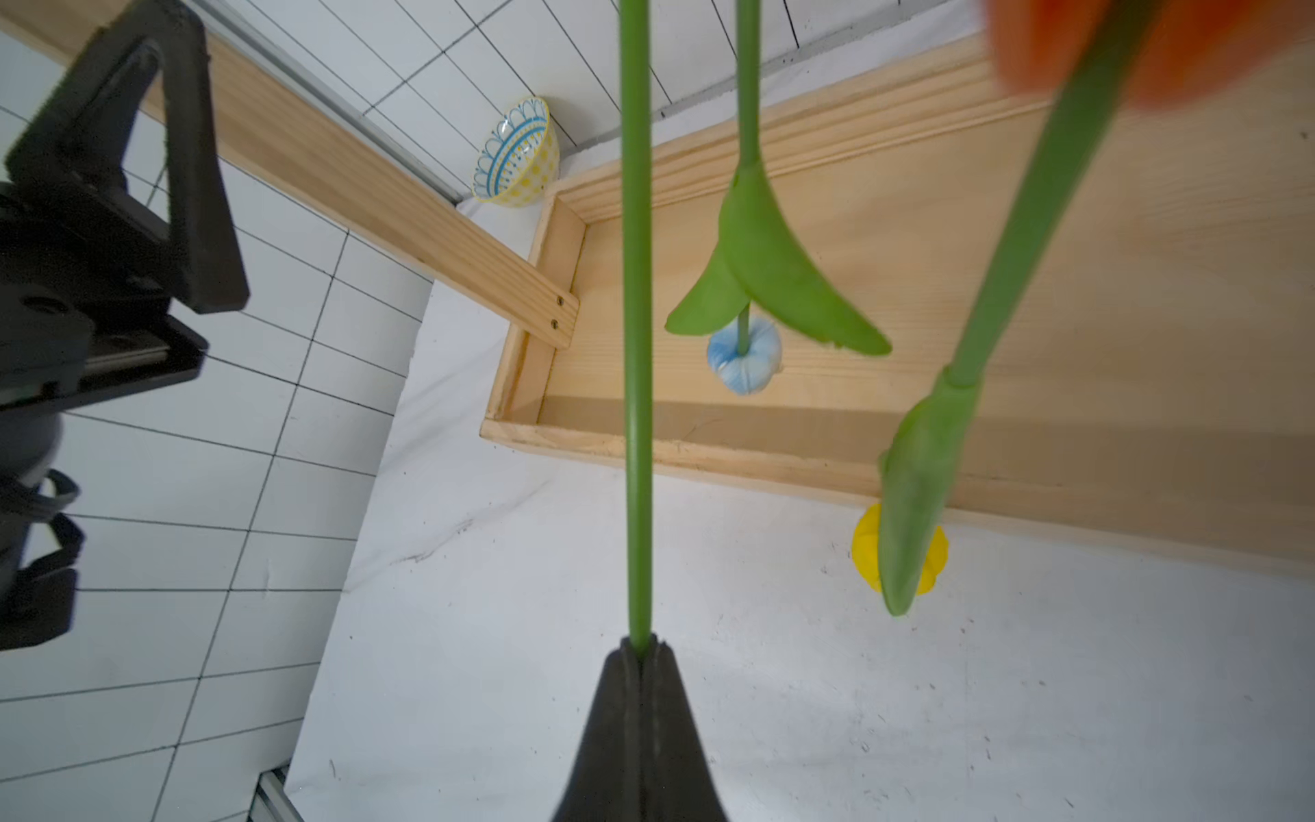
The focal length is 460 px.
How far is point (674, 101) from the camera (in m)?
0.47
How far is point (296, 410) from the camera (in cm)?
55.8
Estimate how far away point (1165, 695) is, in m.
0.18
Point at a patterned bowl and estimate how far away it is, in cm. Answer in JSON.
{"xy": [504, 164], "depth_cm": 53.7}
